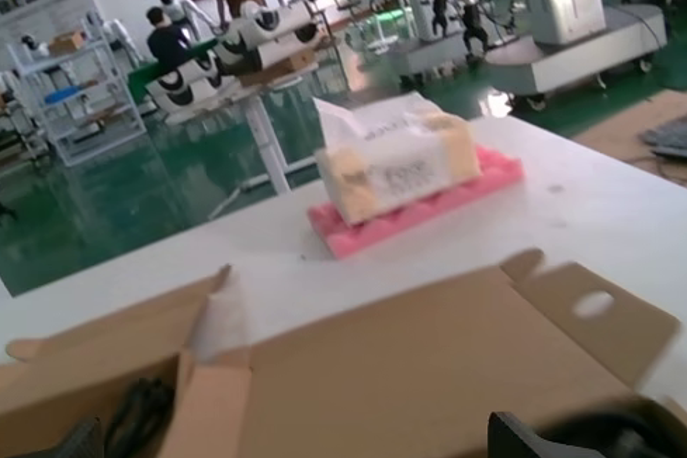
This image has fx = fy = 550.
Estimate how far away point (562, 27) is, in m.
2.26
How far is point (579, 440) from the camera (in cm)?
27.3
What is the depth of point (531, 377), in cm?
32.2
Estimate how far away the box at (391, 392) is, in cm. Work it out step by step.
Physical size ~ 28.9 cm
Edge pixels: (175, 416), (652, 365)
Size in the image = sqrt((652 - 175)**2 + (416 - 365)**2) = 480 px
Distance from the camera = focal length * physical size / size in the image = 550 * 28.9 / 480 = 33.1 cm
